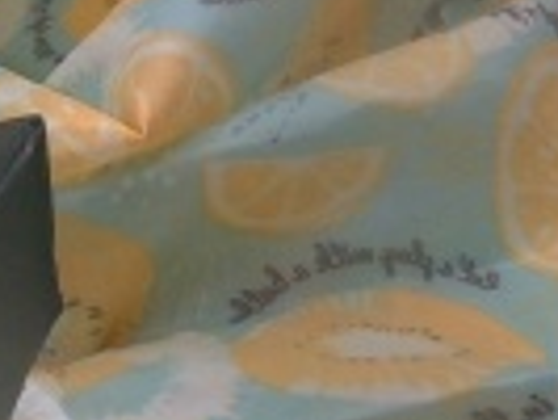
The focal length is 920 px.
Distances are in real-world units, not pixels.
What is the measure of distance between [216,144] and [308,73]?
0.096 feet

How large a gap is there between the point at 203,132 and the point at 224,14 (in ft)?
0.070

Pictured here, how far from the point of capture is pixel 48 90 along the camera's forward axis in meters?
0.148

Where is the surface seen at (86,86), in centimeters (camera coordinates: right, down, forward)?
(-3.2, -2.1, 15.0)

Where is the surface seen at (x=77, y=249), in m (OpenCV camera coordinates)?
(-0.033, 0.006, 0.150)

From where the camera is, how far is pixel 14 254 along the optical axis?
3.51 inches

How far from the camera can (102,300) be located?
0.515 feet

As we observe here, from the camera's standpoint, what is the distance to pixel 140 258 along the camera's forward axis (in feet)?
0.509

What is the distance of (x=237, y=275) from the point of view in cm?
16.4

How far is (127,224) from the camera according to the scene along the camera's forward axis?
0.151 metres

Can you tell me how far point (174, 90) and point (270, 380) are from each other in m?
0.048

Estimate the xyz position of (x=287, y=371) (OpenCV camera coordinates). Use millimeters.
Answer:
(1, 24, 140)

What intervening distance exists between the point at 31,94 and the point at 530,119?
0.090 m

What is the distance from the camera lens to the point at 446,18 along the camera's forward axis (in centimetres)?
21.0

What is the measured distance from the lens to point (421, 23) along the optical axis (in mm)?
203

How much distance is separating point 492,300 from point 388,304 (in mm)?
18

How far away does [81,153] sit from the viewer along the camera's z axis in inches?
5.60
